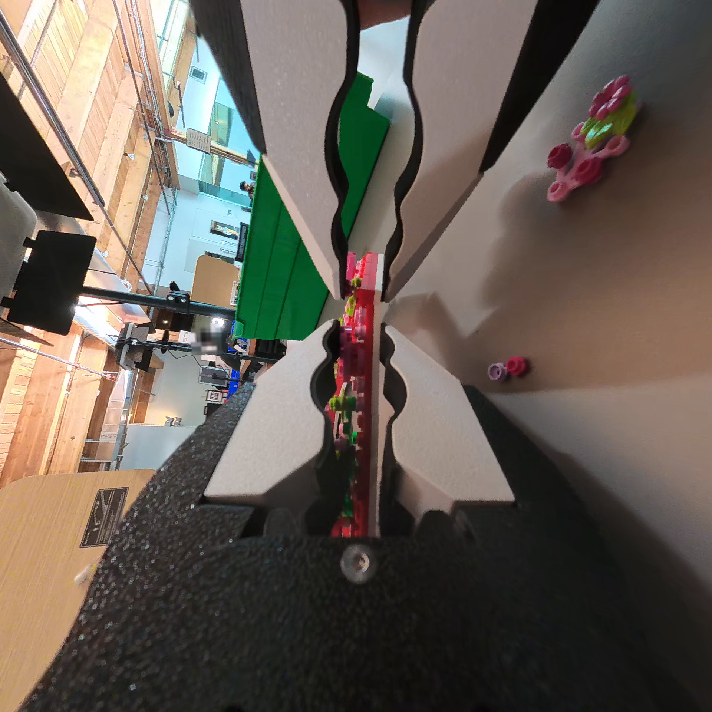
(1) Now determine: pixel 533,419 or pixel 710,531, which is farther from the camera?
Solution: Pixel 533,419.
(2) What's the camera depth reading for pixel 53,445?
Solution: 4.850 meters.
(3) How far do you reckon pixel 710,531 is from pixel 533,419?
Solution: 0.046 meters.
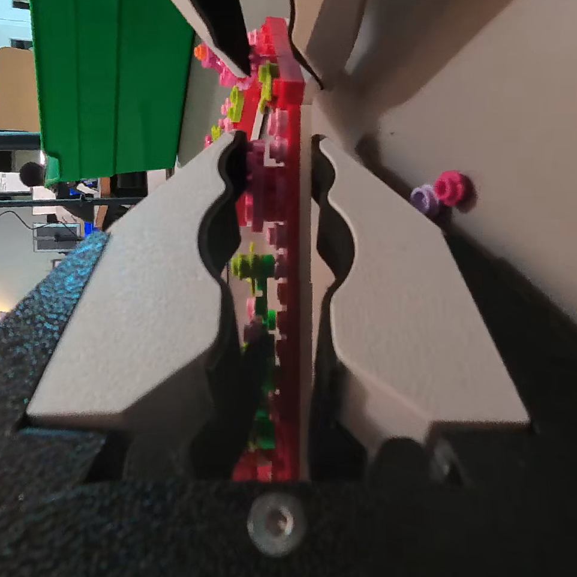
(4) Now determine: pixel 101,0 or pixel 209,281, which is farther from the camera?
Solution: Pixel 101,0.
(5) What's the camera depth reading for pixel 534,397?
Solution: 0.072 meters.
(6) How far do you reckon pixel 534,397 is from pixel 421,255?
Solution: 0.030 meters.
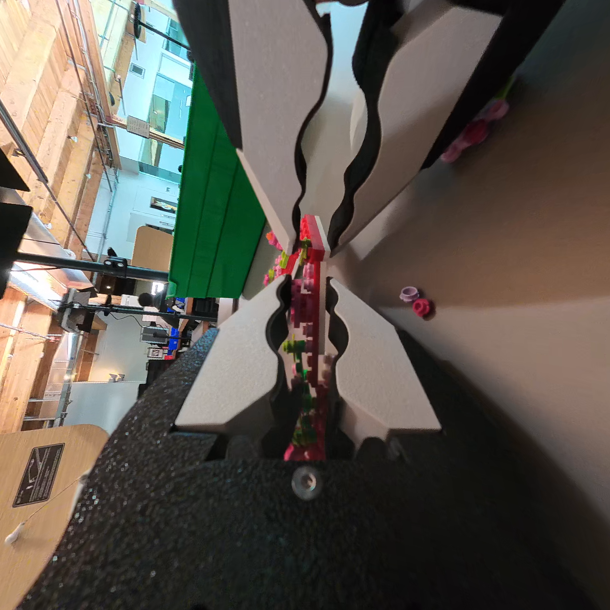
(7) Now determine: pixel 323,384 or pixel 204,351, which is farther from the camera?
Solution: Pixel 323,384.
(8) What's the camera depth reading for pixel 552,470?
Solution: 0.067 meters.
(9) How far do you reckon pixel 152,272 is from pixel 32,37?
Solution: 6.746 meters.
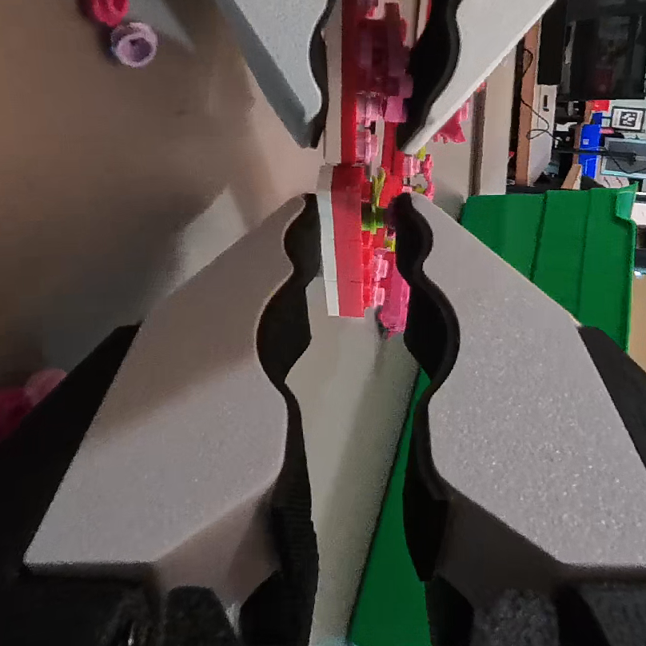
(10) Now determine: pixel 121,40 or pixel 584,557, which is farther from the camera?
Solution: Pixel 121,40.
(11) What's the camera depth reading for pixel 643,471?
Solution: 0.073 meters.
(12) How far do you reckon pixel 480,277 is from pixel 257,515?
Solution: 0.054 meters.
